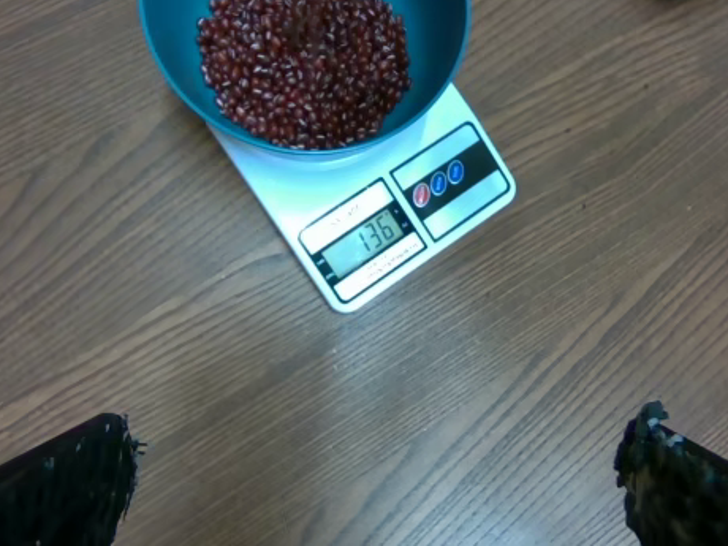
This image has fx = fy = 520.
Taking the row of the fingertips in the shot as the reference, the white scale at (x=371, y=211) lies above it.
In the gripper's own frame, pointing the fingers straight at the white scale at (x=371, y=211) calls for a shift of 0.9 cm left and 4.5 cm down.
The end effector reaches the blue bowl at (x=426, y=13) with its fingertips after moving 2.5 cm right, 7.1 cm up and 27.3 cm forward.
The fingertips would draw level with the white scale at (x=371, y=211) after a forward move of 24.4 cm.
